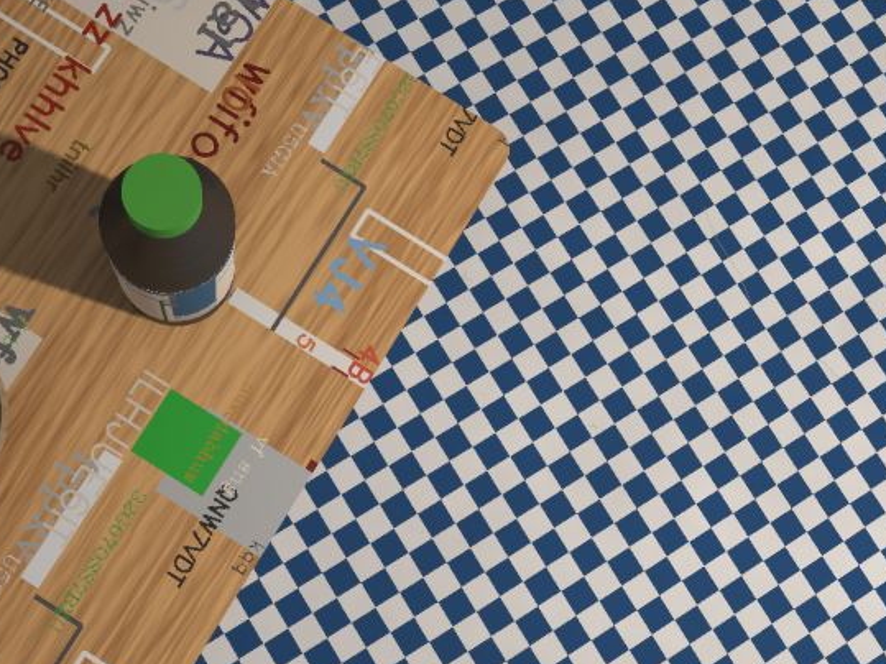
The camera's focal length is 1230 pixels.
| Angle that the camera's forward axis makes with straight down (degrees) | 13 |
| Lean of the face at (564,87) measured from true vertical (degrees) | 90 |
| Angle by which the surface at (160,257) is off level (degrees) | 62 |
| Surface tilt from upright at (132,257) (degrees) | 28 |
